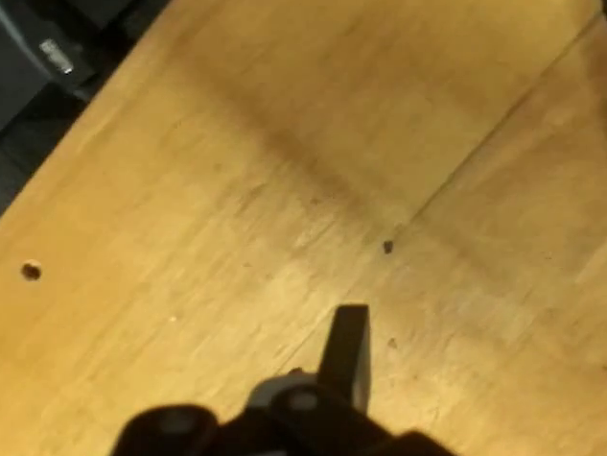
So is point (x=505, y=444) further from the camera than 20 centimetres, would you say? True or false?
true

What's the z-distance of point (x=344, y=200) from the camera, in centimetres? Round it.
about 32 centimetres

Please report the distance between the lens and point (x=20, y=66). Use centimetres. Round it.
about 42 centimetres

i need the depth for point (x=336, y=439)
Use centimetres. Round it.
about 10 centimetres

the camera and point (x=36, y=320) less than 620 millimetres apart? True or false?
true

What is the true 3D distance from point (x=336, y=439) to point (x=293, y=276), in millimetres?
about 232 millimetres

